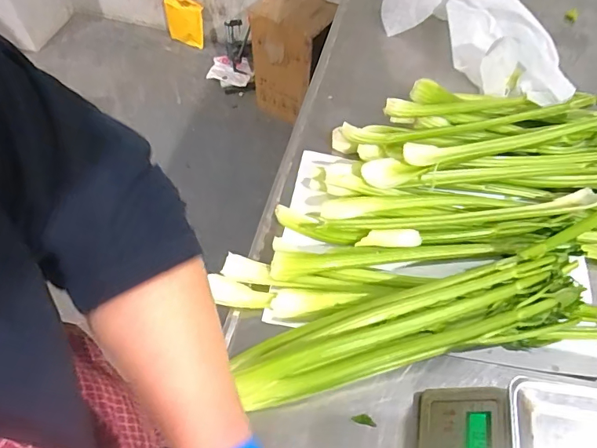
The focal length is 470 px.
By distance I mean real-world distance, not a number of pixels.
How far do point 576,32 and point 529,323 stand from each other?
0.78m

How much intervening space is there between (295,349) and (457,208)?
31.9 centimetres

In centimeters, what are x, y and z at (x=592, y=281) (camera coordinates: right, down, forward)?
(40.7, 7.9, 63.0)

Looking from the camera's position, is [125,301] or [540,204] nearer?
[125,301]

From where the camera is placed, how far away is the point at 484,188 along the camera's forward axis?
0.70 metres

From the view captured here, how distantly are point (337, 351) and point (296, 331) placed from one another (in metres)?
0.06

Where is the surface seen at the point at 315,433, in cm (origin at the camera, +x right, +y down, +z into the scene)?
(2.0, 24.0, 54.1)

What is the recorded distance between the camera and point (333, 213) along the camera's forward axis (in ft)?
2.25

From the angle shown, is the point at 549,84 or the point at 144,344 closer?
the point at 144,344

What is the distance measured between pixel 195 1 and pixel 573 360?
2040mm

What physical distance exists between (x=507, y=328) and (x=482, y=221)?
162mm

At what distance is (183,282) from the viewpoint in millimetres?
330

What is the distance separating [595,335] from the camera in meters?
0.59

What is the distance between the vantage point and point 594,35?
3.527ft

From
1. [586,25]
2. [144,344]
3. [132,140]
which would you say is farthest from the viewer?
[586,25]

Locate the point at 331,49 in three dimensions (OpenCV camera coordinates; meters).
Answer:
(0.064, -0.337, 0.901)

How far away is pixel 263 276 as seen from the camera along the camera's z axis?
0.62 m

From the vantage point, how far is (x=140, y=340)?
0.31 metres

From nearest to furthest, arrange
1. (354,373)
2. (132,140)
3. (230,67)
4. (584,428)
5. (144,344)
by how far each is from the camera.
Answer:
1. (144,344)
2. (132,140)
3. (584,428)
4. (354,373)
5. (230,67)

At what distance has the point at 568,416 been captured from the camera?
439 mm

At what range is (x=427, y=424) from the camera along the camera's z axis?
20.39 inches

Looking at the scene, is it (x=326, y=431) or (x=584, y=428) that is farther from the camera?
(x=326, y=431)

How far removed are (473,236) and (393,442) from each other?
0.953 ft
